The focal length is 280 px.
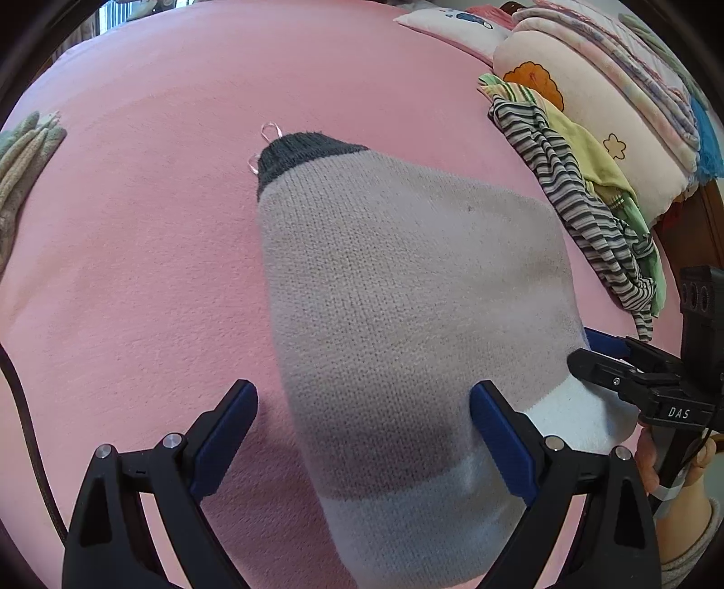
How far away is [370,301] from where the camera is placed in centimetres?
10.7

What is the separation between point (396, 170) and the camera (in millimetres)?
145

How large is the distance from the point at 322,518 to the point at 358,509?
0.049 metres

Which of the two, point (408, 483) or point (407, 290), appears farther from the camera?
point (407, 290)

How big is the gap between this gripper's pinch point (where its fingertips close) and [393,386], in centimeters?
3.6

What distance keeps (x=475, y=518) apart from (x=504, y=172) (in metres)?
0.380

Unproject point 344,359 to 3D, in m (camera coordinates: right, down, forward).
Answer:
(-0.006, 0.018, 0.098)

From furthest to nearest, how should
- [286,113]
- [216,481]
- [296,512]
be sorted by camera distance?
1. [286,113]
2. [296,512]
3. [216,481]

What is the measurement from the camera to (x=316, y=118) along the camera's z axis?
0.226 meters

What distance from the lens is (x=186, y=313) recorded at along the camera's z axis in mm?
132

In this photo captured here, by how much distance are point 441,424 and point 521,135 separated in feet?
1.583

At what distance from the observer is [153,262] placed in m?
0.134

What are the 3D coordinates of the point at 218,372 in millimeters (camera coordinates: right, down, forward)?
(-73, 33, 127)

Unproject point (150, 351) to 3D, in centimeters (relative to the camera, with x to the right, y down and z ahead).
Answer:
(-11.4, 2.4, 11.8)

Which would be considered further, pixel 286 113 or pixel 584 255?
pixel 584 255

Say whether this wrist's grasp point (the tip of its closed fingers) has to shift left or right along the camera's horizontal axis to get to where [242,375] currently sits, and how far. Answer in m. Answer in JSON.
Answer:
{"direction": "left", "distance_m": 0.061}

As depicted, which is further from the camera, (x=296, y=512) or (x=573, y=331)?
(x=573, y=331)

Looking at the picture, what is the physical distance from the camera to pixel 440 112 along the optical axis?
1.025 ft

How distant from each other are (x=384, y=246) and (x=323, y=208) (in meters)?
0.032

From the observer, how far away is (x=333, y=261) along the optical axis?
111 millimetres

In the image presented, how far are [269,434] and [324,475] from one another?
4.5 centimetres

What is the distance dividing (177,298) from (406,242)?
0.417ft

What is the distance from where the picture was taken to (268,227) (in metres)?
0.123

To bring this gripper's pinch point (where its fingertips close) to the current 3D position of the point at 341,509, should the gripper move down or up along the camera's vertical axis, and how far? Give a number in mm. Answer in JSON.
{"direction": "down", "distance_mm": 46}

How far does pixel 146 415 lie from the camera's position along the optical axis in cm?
10.5

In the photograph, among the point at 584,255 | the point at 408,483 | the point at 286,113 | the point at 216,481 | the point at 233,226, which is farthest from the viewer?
the point at 584,255

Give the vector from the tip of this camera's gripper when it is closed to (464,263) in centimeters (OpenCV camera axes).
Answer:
(5.5, -5.8, 0.8)
